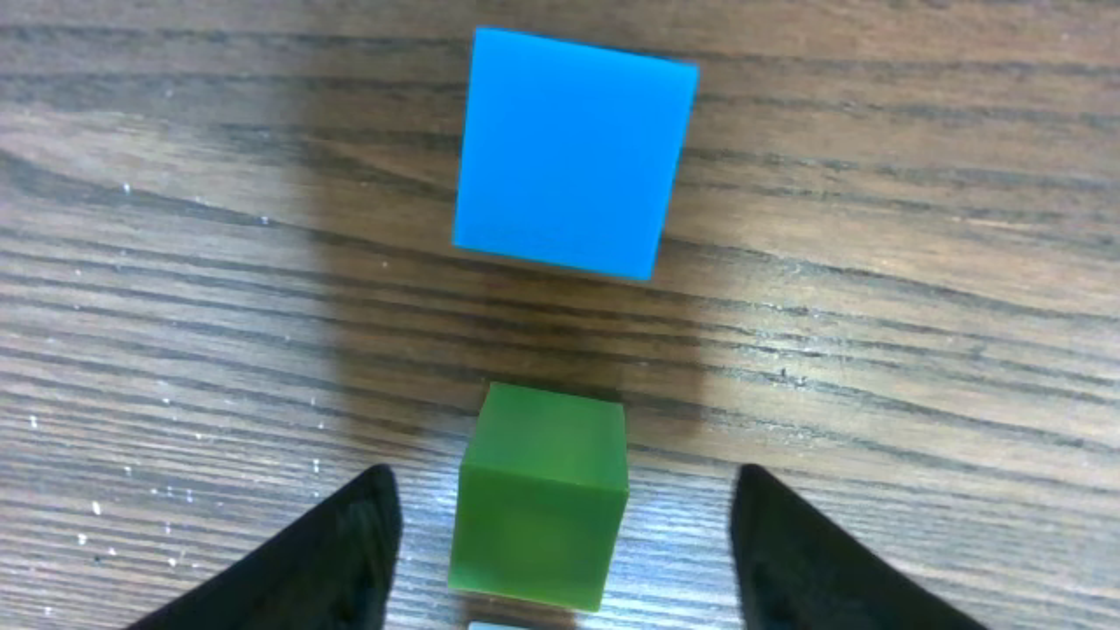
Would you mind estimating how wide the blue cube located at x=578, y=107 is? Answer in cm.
~2.6 cm
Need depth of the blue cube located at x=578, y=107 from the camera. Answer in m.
~0.068 m
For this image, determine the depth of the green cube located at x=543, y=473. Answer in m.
~0.088 m
